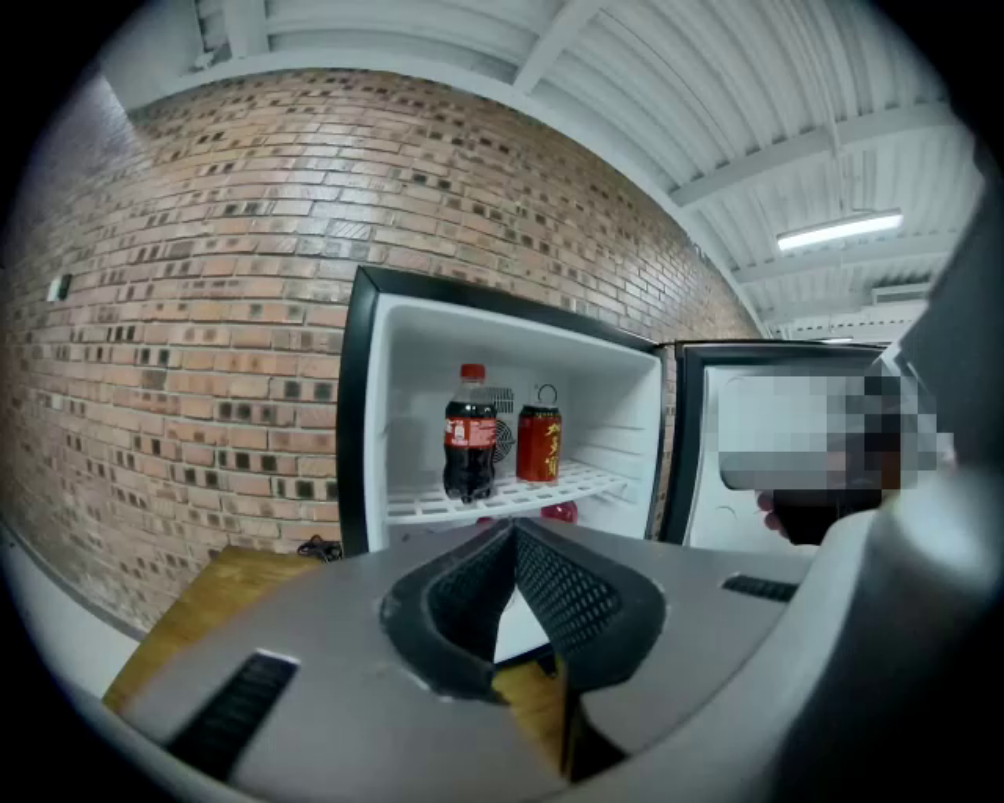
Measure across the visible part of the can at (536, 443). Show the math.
Actual size ≈ 6.1 cm
Edge pixels: (518, 443), (560, 443)
Size in pixels = 560 − 518 = 42 px
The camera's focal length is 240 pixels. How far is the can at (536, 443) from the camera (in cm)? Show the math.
Depth = focal length × actual size / size in pixels = 240 × 6.1 / 42 = 34.9 cm
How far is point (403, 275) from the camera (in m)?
0.171
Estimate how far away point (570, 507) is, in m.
0.370
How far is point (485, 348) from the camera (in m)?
0.308
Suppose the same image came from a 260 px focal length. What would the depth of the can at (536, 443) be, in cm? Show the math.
Depth = focal length × actual size / size in pixels = 260 × 6.1 / 42 = 37.8 cm
